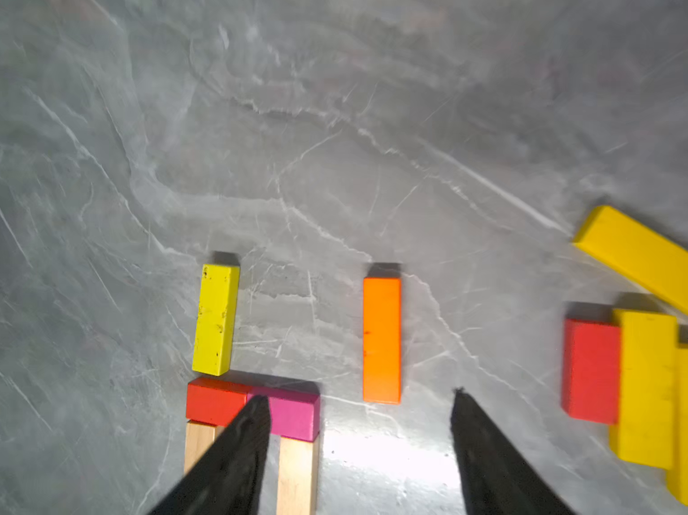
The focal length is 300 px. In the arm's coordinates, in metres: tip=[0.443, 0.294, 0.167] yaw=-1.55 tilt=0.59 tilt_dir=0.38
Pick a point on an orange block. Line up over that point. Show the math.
Orange block: pixel (381, 341)
Going straight down, the gripper lands at: (390, 330)
Error right in the image ≈ -0.007 m
Error up in the image ≈ -0.008 m
Image right, in the arm's axes = (cos(yaw), sin(yaw)) = (cos(-1.55), sin(-1.55)) = (0.021, -1.000)
Image up, in the arm's axes = (-sin(yaw), cos(yaw)) = (1.000, 0.021)
Move = error right × image right + error up × image up = -0.007 × (0.021, -1.000) + (-0.008) × (1.000, 0.021) = (-0.008, 0.007) m
Target = tip + move = (0.443, 0.294) + (-0.008, 0.007) = (0.435, 0.301) m
Length of the move = √((-0.008)² + 0.007²) = 0.011 m
Lined up before the move (within 0.02 m)? 0.011 < 0.02, so yes
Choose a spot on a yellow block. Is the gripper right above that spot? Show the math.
Yellow block: pixel (215, 319)
Going straight down, the gripper lands at: (390, 330)
Error right in the image ≈ -0.152 m
Error up in the image ≈ 0.001 m
Image right, in the arm's axes = (cos(yaw), sin(yaw)) = (cos(-1.55), sin(-1.55)) = (0.021, -1.000)
Image up, in the arm's axes = (-sin(yaw), cos(yaw)) = (1.000, 0.021)
Move = error right × image right + error up × image up = -0.152 × (0.021, -1.000) + 0.001 × (1.000, 0.021) = (-0.002, 0.152) m
Target = tip + move = (0.443, 0.294) + (-0.002, 0.152) = (0.441, 0.446) m
Length of the move = √((-0.002)² + 0.152²) = 0.152 m
Lined up (within 0.02 m)? 0.152 ≥ 0.02, so no
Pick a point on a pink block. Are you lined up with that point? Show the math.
Pink block: pixel (292, 412)
Going straight down, the gripper lands at: (390, 330)
Error right in the image ≈ -0.079 m
Error up in the image ≈ -0.065 m
Image right, in the arm's axes = (cos(yaw), sin(yaw)) = (cos(-1.55), sin(-1.55)) = (0.021, -1.000)
Image up, in the arm's axes = (-sin(yaw), cos(yaw)) = (1.000, 0.021)
Move = error right × image right + error up × image up = -0.079 × (0.021, -1.000) + (-0.065) × (1.000, 0.021) = (-0.067, 0.078) m
Target = tip + move = (0.443, 0.294) + (-0.067, 0.078) = (0.376, 0.372) m
Length of the move = √((-0.067)² + 0.078²) = 0.103 m
Lined up (within 0.02 m)? 0.103 ≥ 0.02, so no
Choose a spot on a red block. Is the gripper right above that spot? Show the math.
Red block: pixel (215, 401)
Going straight down, the gripper lands at: (390, 330)
Error right in the image ≈ -0.149 m
Error up in the image ≈ -0.064 m
Image right, in the arm's axes = (cos(yaw), sin(yaw)) = (cos(-1.55), sin(-1.55)) = (0.021, -1.000)
Image up, in the arm's axes = (-sin(yaw), cos(yaw)) = (1.000, 0.021)
Move = error right × image right + error up × image up = -0.149 × (0.021, -1.000) + (-0.064) × (1.000, 0.021) = (-0.067, 0.148) m
Target = tip + move = (0.443, 0.294) + (-0.067, 0.148) = (0.376, 0.442) m
Length of the move = √((-0.067)² + 0.148²) = 0.162 m
Lined up (within 0.02 m)? 0.162 ≥ 0.02, so no
